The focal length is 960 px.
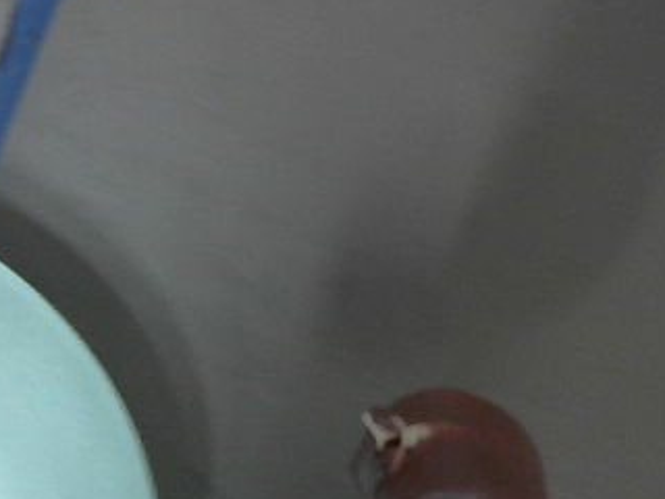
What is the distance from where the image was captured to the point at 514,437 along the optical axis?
143 millimetres

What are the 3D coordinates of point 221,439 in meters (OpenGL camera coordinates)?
(-0.031, -0.054, -0.274)

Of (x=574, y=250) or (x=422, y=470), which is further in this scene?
(x=574, y=250)

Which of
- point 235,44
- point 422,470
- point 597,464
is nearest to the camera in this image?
point 422,470

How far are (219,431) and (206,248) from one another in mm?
53

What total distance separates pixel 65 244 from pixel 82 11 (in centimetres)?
6.2

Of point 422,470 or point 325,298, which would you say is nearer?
point 422,470

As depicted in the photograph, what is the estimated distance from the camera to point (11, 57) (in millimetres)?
254

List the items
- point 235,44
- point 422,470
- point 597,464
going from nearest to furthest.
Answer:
point 422,470, point 235,44, point 597,464

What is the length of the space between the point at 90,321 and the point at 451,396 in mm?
145

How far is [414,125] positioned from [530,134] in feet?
0.11

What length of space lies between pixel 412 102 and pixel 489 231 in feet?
0.14

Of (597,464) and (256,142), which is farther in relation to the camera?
(597,464)

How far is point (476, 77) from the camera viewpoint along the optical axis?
25.9cm

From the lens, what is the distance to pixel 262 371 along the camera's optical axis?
0.27 meters

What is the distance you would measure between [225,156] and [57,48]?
0.168 feet

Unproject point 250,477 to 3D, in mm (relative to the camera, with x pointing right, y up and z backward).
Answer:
(-23, -65, -277)

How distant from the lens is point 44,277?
0.865 ft

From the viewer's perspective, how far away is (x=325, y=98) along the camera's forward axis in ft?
0.85

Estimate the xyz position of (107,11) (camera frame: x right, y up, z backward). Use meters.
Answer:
(-0.058, 0.062, -0.252)

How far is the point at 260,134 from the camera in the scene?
0.852ft

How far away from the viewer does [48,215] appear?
0.26 m

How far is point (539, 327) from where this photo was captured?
272mm
